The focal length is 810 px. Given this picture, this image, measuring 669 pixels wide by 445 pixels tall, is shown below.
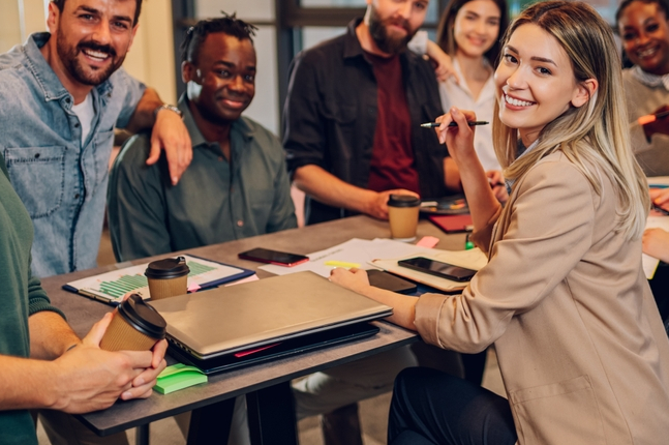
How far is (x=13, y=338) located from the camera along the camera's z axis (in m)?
1.28

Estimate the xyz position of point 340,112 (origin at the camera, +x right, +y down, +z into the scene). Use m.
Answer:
(0.02, -0.39, 2.89)

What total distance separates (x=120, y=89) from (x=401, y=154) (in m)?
1.08

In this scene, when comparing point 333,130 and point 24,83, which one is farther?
point 333,130

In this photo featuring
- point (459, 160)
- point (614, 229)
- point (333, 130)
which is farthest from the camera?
point (333, 130)

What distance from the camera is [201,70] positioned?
7.83 ft

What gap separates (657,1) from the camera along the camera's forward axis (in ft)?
10.2

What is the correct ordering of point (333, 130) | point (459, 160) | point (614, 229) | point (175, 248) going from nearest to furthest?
point (614, 229), point (459, 160), point (175, 248), point (333, 130)

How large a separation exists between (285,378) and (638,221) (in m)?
0.73

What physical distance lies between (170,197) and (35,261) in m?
0.39

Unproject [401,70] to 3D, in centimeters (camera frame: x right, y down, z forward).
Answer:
(25, -57, 303)

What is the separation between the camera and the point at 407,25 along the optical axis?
2.87 m

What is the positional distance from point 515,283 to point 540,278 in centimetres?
4

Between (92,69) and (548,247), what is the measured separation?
1307mm

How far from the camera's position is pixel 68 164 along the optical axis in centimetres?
216

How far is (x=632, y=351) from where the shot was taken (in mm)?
1470

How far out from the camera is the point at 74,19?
2107mm

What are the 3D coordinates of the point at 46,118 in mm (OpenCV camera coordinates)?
(-748, -270, 2115)

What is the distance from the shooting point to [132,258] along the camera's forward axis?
89.5 inches

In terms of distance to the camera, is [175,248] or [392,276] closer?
[392,276]

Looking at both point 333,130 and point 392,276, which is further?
point 333,130

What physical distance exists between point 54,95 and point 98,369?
1136 millimetres

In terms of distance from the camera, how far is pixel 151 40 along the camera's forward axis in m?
6.37
